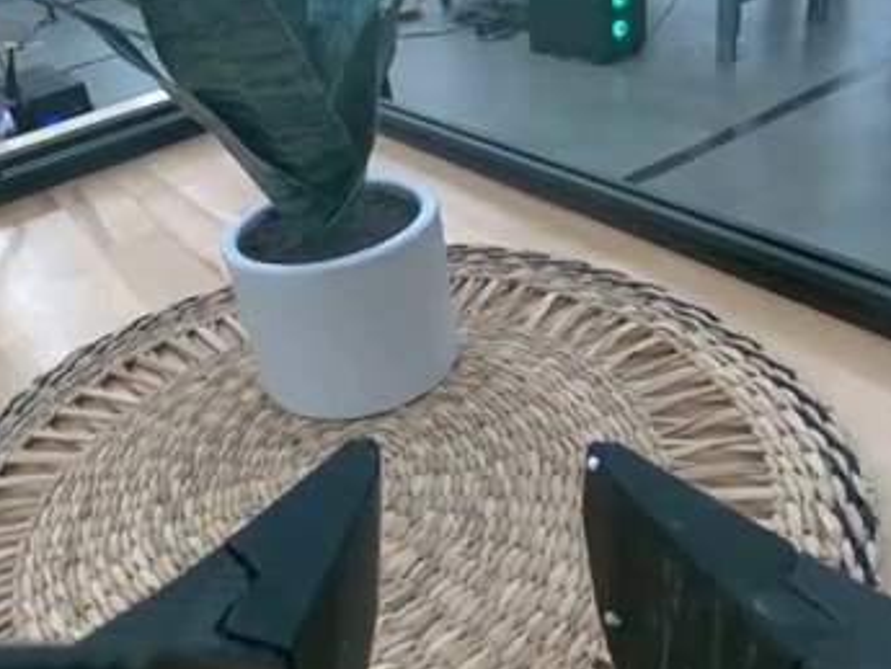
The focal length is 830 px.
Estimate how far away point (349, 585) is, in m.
0.084
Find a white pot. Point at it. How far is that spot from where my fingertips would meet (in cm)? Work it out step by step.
Where the fingertips would meet: at (484, 497), depth: about 10.9 cm
White pot: at (349, 319), depth: about 34.0 cm
Ahead = object depth - fingertip depth = 34.0 - 10.9 = 23.1 cm
Right of the fingertips: about -3.2 cm
Down from the fingertips: about -3.4 cm
Straight-line distance = sqrt(ahead^2 + right^2 + down^2) = sqrt(23.1^2 + (-3.2)^2 + (-3.4)^2) = 23.6 cm
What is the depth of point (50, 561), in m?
0.324
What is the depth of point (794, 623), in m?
0.063
